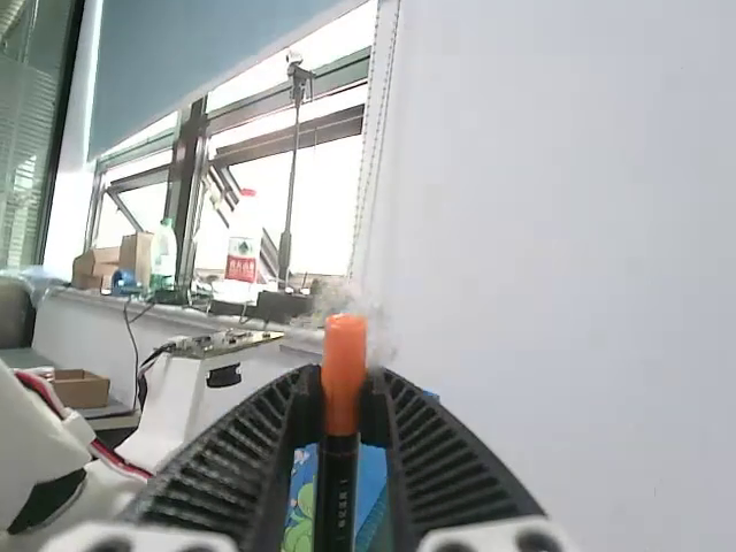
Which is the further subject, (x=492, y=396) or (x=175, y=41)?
(x=175, y=41)

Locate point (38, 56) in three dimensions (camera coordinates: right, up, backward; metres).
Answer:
(-1.052, 0.694, -1.697)

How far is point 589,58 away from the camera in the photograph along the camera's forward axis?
490 millimetres

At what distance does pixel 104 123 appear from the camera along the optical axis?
128.7 cm

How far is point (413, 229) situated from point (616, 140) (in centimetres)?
23.2

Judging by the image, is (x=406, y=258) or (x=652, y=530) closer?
(x=652, y=530)

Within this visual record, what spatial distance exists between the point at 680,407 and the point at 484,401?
0.18 meters

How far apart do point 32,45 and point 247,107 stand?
1139 millimetres

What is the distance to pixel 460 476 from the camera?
3.54 inches

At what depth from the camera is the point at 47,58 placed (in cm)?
170.6

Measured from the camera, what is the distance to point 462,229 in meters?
0.57

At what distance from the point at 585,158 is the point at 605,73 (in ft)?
0.26

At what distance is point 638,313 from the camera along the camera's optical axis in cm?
44.7

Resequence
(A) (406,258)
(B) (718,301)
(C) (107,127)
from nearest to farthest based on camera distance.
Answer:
1. (B) (718,301)
2. (A) (406,258)
3. (C) (107,127)

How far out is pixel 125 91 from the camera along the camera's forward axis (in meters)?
1.20

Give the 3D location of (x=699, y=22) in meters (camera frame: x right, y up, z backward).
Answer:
(0.279, 0.205, -0.429)

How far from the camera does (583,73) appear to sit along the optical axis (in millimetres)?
493
